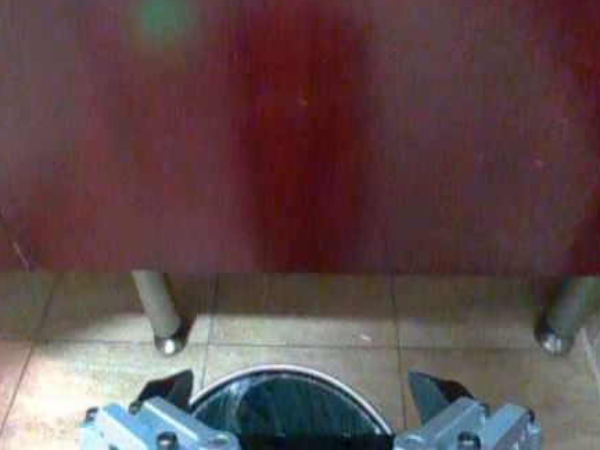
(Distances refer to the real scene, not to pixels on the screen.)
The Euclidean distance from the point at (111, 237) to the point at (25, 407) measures 33.7 centimetres.
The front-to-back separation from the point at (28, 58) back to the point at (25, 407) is 29.1 centimetres.
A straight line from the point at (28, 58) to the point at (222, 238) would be 23.5 centimetres long.
